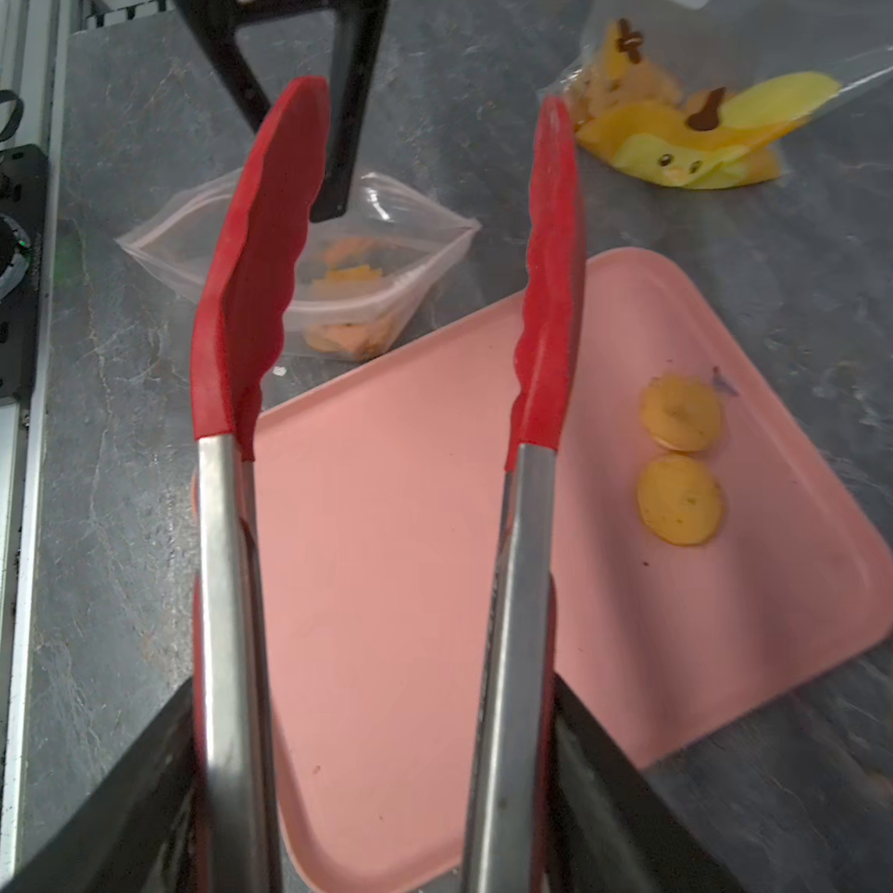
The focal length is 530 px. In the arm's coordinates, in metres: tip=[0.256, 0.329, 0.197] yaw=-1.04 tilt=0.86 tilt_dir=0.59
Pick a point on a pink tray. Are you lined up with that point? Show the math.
Pink tray: at (692, 631)
Where the gripper would land if it went straight down: (402, 677)
Gap right in the picture ≈ 0.139 m
Gap up in the picture ≈ 0.020 m
Picture right, in the arm's axes = (cos(yaw), sin(yaw)) = (cos(-1.04), sin(-1.04)) = (0.506, -0.862)
Picture up, in the arm's axes = (-sin(yaw), cos(yaw)) = (0.862, 0.506)
Move = gap right · picture right + gap up · picture up = 0.139 · (0.506, -0.862) + 0.020 · (0.862, 0.506) = (0.088, -0.110) m
Target = tip + move = (0.256, 0.329) + (0.088, -0.110) = (0.344, 0.219) m
Length of the move = √(0.088² + (-0.110)²) = 0.141 m
Lined up (within 0.02 m)? 0.141 ≥ 0.02, so no
